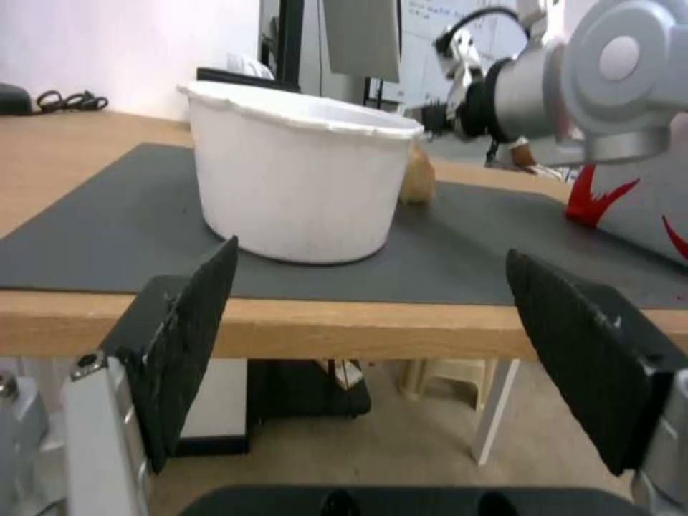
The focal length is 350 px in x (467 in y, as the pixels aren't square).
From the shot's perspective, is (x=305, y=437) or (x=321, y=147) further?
(x=305, y=437)

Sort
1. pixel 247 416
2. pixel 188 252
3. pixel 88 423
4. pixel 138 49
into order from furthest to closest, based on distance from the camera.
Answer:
pixel 247 416, pixel 138 49, pixel 188 252, pixel 88 423

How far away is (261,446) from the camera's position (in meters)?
1.122

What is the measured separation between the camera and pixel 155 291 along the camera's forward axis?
9.4 centimetres

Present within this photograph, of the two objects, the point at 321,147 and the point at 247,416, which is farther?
the point at 247,416

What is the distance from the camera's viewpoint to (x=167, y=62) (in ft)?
2.474

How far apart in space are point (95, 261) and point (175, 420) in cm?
22.9

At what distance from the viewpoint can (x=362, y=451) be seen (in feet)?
3.842

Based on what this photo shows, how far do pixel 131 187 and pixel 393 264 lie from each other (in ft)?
0.990

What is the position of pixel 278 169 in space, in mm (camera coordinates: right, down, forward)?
(-51, -52, 267)

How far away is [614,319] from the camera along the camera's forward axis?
8.7 cm

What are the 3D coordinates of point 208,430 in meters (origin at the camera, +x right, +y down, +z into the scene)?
(-0.419, 0.391, 1.055)

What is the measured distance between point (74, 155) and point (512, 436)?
4.839 ft

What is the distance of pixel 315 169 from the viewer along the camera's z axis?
0.883ft

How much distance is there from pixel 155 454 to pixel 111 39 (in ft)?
2.850

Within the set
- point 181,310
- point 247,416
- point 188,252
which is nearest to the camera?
point 181,310

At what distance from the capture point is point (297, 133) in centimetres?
25.4

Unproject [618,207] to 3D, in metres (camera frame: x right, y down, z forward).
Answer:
(0.404, -0.058, 0.510)

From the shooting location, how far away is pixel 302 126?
24.5 cm

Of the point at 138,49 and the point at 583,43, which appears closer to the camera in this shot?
the point at 583,43

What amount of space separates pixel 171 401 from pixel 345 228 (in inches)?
8.89

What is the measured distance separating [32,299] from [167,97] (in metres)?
0.652

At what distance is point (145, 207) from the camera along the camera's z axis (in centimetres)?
35.5
